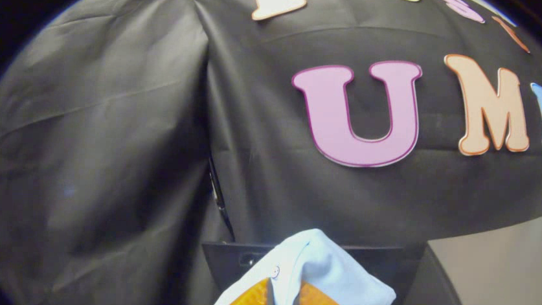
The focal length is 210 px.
the spot at pixel (x=405, y=272) depth value (cm): 46.6
the spot at pixel (x=337, y=217) depth value (cm): 54.7
the spot at pixel (x=427, y=131) depth value (cm): 40.4
the spot at pixel (x=358, y=222) depth value (cm): 52.3
the spot at pixel (x=348, y=131) depth value (cm): 49.5
the spot at pixel (x=344, y=115) depth value (cm): 48.8
the spot at pixel (x=169, y=167) depth from viewpoint (cm): 45.4
